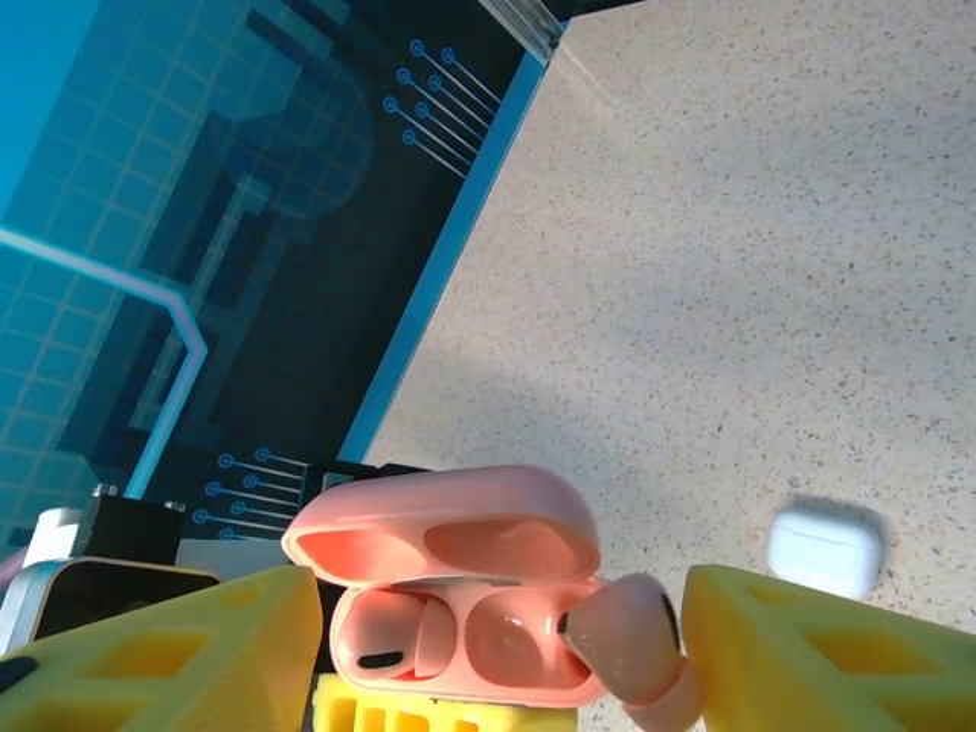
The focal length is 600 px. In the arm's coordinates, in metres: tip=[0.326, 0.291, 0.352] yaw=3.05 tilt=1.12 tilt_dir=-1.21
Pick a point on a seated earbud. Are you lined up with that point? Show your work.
Seated earbud: at (383, 642)
Where the gripper would land, going straight down: (531, 598)
Gap right in the picture ≈ -0.026 m
Gap up in the picture ≈ -0.006 m
Picture right, in the arm's axes = (cos(yaw), sin(yaw)) = (cos(3.05), sin(3.05)) = (-0.996, 0.091)
Picture up, in the arm's axes = (-sin(yaw), cos(yaw)) = (-0.091, -0.996)
Move = gap right × picture right + gap up × picture up = -0.026 × (-0.996, 0.091) + (-0.006) × (-0.091, -0.996) = (0.026, 0.004) m
Goal = tip + move = (0.326, 0.291) + (0.026, 0.004) = (0.352, 0.295) m
Length of the move = √(0.026² + 0.004²) = 0.026 m
Lined up (within 0.02 m)? 0.026 ≥ 0.02, so no
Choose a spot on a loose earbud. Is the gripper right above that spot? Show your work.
Loose earbud: at (626, 642)
Where the gripper would land, going straight down: (531, 598)
Gap right in the picture ≈ 0.019 m
Gap up in the picture ≈ -0.007 m
Picture right, in the arm's axes = (cos(yaw), sin(yaw)) = (cos(3.05), sin(3.05)) = (-0.996, 0.091)
Picture up, in the arm's axes = (-sin(yaw), cos(yaw)) = (-0.091, -0.996)
Move = gap right × picture right + gap up × picture up = 0.019 × (-0.996, 0.091) + (-0.007) × (-0.091, -0.996) = (-0.018, 0.009) m
Goal = tip + move = (0.326, 0.291) + (-0.018, 0.009) = (0.308, 0.300) m
Length of the move = √((-0.018)² + 0.009²) = 0.02012 m
Lined up (within 0.02 m)? 0.02012 ≥ 0.02, so no
